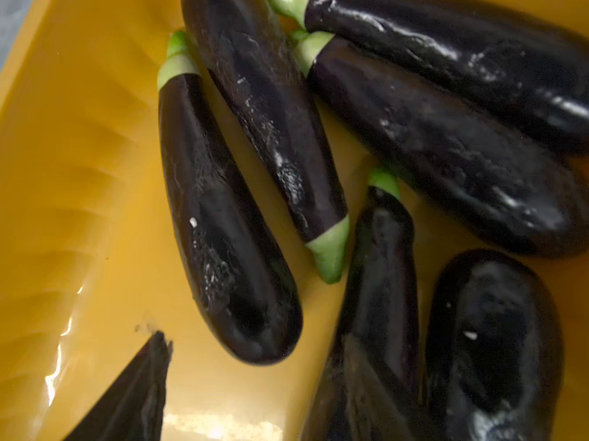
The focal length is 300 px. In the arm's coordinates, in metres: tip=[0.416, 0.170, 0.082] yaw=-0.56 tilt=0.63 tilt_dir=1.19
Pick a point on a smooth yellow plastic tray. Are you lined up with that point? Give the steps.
Smooth yellow plastic tray: pixel (27, 232)
Going straight down, the gripper lands at: (263, 336)
Gap right in the picture ≈ -0.106 m
Gap up in the picture ≈ 0.033 m
Picture right, in the arm's axes = (cos(yaw), sin(yaw)) = (cos(-0.56), sin(-0.56)) = (0.847, -0.531)
Picture up, in the arm's axes = (-sin(yaw), cos(yaw)) = (0.531, 0.847)
Move = gap right · picture right + gap up · picture up = -0.106 · (0.847, -0.531) + 0.033 · (0.531, 0.847) = (-0.072, 0.084) m
Target = tip + move = (0.416, 0.170) + (-0.072, 0.084) = (0.344, 0.254) m
Length of the move = √((-0.072)² + 0.084²) = 0.111 m
Lined up (within 0.02 m)? 0.111 ≥ 0.02, so no
